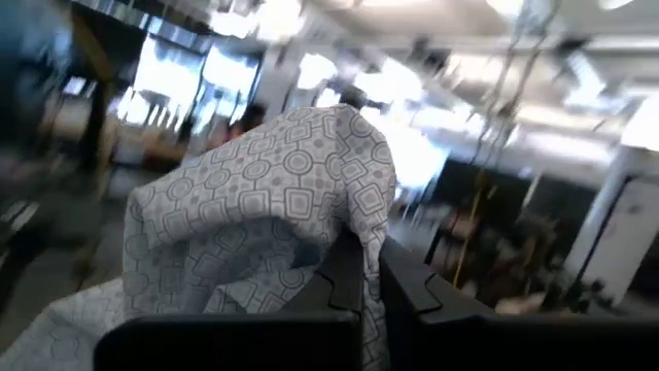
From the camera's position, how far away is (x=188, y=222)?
0.322 feet

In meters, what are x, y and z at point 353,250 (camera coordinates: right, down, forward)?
(0.005, 0.017, 0.087)

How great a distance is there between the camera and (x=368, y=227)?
9.0 centimetres

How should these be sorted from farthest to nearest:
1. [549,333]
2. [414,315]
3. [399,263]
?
[399,263] → [414,315] → [549,333]

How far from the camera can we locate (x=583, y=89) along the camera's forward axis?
2.946m

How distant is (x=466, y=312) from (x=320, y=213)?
48 millimetres

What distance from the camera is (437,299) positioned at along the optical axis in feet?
0.205

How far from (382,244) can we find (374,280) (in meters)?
0.010

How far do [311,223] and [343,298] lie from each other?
34 mm

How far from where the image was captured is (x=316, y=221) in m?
0.094

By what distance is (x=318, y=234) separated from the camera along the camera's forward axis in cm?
9.4

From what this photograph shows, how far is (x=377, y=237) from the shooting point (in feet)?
0.300

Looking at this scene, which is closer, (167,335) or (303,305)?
(167,335)

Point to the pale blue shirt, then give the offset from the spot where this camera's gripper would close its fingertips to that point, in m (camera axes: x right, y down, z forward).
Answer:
(340, 221), offset (-0.009, -0.009, -0.010)

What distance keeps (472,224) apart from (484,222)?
101 mm

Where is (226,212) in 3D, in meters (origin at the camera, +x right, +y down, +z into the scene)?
(-0.031, 0.007, 0.096)

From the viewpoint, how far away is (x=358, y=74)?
3709mm

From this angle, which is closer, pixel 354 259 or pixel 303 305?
pixel 303 305
